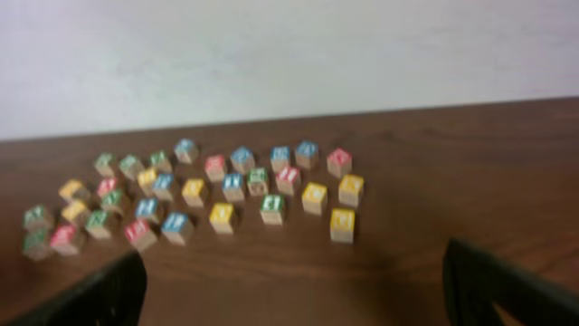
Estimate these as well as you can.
Operator: The gripper needs to line up with the wooden block seen at (340, 158); what side-to-side move does that take? Reply in plain English.
Robot: Best guess: 3.3 inches to the right.
Operator: Suppose you drive the end effector forward by 7.3 inches. Would you still come up short of the wooden block seen at (340, 158)? Yes or no?
Robot: yes
Operator: how much left or right till im lined up with the wooden cube seen at (350, 190)
Reply in plain English.
Robot: Should be 3.6 inches to the right.
Operator: How far is it, along the gripper's heading, from the fingertips to the wooden cube seen at (350, 190)? Reply in plain English.
Robot: 11.8 inches.
